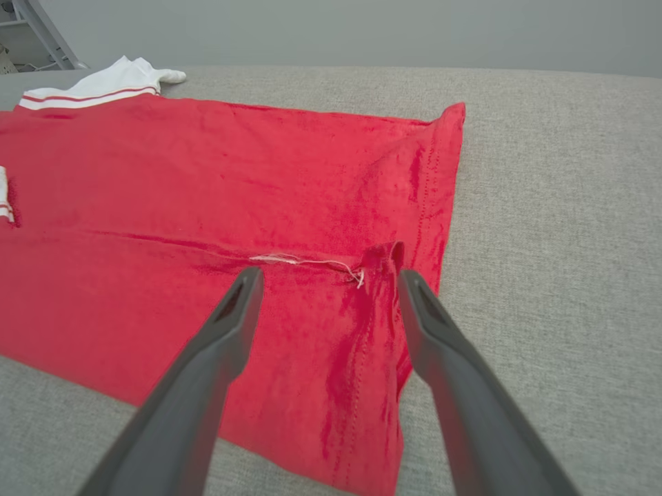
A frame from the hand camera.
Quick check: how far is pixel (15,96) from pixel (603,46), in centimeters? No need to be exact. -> 74 centimeters.
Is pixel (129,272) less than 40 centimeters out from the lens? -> Yes.
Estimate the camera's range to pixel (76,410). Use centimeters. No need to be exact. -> 17 centimeters.
